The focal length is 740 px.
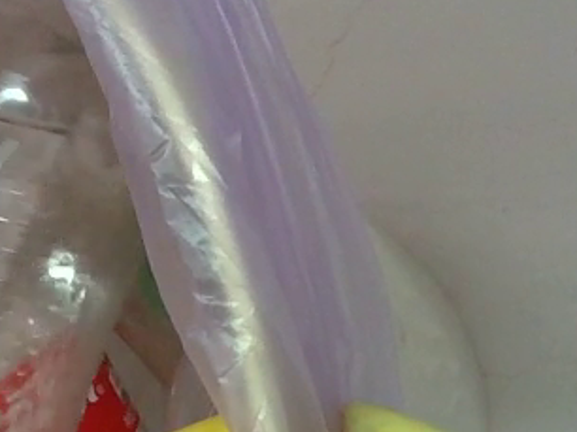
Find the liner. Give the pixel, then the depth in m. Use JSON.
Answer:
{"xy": [210, 199], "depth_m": 0.080}

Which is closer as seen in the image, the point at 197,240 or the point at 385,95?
the point at 197,240

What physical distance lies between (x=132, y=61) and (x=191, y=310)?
2.8cm

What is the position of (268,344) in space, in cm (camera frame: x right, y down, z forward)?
(-0.2, 1.3, 7.7)

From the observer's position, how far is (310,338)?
8.6 centimetres

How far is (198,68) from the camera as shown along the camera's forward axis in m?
0.085

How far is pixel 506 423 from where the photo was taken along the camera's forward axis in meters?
0.342

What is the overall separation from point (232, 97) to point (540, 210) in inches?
11.58

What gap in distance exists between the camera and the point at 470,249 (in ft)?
1.190

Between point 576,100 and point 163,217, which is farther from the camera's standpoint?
point 576,100

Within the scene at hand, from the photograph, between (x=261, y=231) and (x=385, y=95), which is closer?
(x=261, y=231)

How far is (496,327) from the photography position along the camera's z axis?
35.1 centimetres

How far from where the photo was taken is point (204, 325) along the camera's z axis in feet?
0.257

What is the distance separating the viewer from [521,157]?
36.1 centimetres

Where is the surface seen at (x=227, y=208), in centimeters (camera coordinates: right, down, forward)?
(-0.7, -0.1, 8.0)

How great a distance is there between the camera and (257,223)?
8.4cm

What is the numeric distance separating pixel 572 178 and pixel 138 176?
0.308 metres
